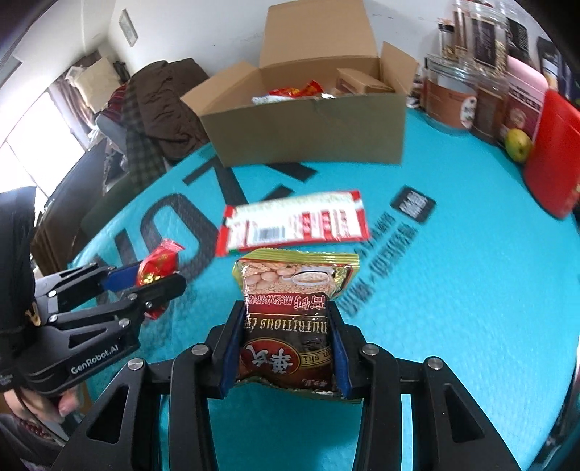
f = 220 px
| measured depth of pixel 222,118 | 0.214 m |
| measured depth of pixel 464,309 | 0.124 m |
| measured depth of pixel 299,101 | 0.178 m |
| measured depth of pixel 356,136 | 0.202 m |
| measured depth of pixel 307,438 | 0.105 m |
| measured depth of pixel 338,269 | 0.124 m |
